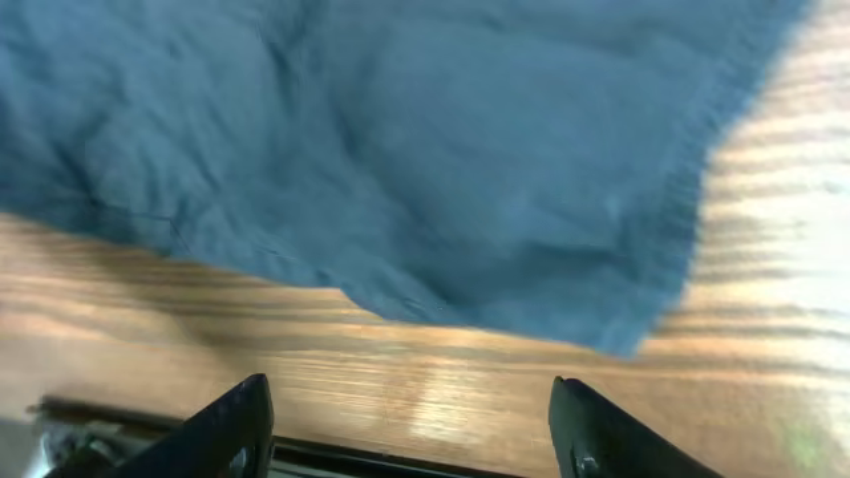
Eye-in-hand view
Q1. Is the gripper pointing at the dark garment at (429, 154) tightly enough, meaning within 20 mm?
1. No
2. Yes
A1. 1.

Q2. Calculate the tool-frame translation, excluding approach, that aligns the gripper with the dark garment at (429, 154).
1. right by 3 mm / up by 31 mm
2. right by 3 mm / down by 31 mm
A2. 1.

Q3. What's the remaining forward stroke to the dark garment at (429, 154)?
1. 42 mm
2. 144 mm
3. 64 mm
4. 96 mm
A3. 4.

